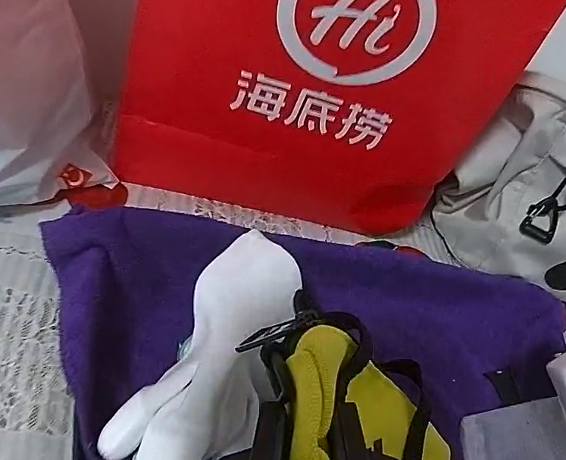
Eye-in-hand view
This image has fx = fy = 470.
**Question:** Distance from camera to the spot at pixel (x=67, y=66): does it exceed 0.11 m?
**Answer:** Yes.

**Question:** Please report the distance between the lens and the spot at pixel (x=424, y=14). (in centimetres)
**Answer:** 22.8 cm.

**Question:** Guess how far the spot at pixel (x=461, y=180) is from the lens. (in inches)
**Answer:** 13.7 in.

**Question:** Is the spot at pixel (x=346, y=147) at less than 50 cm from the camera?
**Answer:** Yes.

